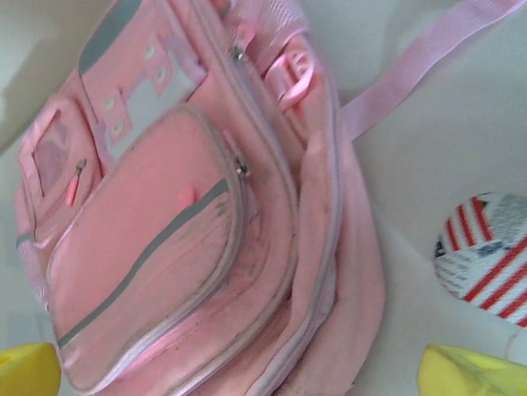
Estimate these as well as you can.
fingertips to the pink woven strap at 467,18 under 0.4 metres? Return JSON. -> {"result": true}
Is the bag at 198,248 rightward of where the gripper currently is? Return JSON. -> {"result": false}
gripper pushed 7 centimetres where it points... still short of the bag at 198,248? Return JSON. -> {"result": true}
